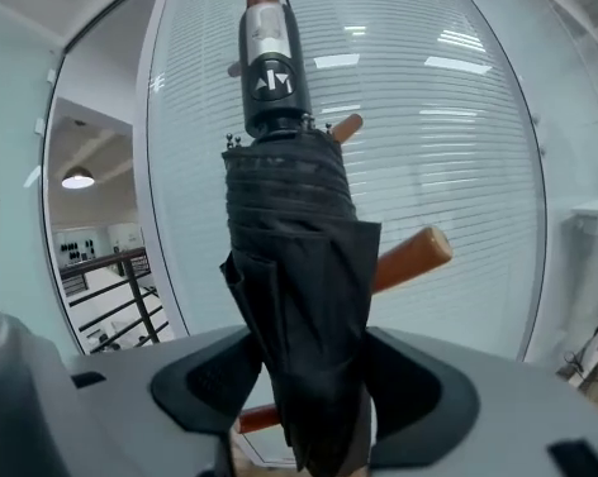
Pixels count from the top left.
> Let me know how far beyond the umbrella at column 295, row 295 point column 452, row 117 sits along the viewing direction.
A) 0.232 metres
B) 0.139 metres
A)
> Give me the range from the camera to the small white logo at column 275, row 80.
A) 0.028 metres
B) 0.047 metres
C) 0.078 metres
C)
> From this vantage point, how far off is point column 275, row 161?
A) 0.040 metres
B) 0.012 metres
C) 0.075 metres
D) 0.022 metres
C)
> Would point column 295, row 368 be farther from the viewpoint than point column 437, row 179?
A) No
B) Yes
A)
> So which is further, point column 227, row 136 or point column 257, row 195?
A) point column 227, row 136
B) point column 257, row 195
A)
